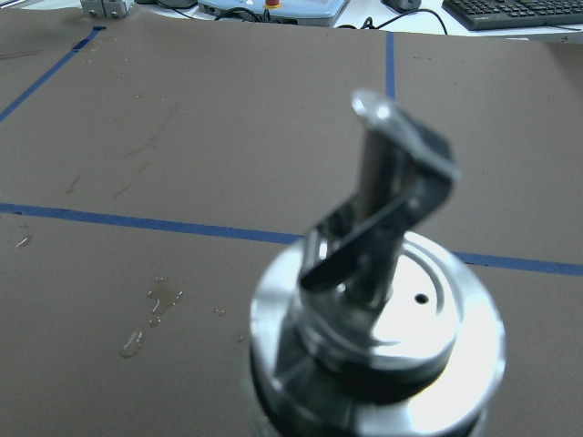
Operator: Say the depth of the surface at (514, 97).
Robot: 0.469 m
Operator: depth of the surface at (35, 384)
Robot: 0.241 m
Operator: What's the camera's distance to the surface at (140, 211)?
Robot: 0.340 m
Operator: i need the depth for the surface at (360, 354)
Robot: 0.141 m
